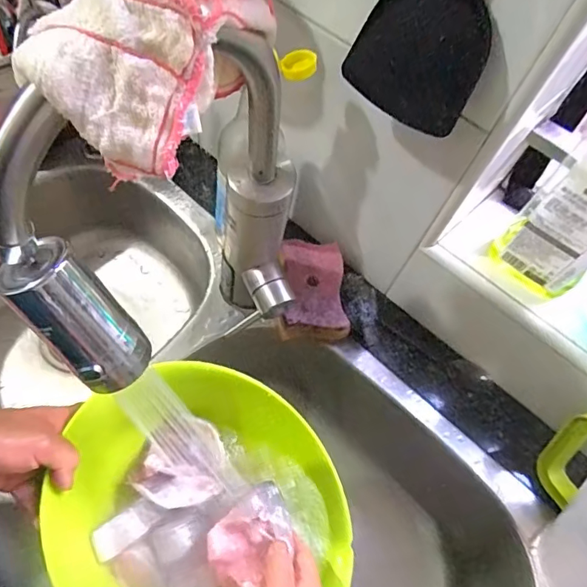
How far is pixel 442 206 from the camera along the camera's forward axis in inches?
17.95

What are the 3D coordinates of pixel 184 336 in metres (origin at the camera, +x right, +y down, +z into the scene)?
(-0.121, 0.047, 0.519)

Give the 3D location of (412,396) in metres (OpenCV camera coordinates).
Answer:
(0.126, 0.111, 0.538)

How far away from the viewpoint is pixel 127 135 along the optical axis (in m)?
0.20

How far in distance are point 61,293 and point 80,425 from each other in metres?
0.18

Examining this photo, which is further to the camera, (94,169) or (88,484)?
(94,169)

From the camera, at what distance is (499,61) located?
345 mm

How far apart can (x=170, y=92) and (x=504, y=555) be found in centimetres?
59.8

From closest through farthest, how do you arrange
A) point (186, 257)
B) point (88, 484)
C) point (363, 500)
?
1. point (88, 484)
2. point (363, 500)
3. point (186, 257)

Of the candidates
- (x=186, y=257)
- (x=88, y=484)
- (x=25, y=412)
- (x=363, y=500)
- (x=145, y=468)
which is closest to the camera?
(x=25, y=412)

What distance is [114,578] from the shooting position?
0.41 meters

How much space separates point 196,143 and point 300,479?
461 millimetres

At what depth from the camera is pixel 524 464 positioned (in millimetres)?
527

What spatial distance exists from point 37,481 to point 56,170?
1.360 ft

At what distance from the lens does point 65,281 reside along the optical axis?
0.25 metres

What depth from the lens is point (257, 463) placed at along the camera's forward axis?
496mm

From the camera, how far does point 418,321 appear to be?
0.58 m

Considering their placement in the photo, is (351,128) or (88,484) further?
(351,128)

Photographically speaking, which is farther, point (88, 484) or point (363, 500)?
point (363, 500)

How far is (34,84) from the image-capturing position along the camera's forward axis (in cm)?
18.6

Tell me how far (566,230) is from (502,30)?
0.577ft

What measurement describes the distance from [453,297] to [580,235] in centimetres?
15.2

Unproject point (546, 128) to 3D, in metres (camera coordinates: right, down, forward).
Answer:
(0.229, -0.151, 0.466)
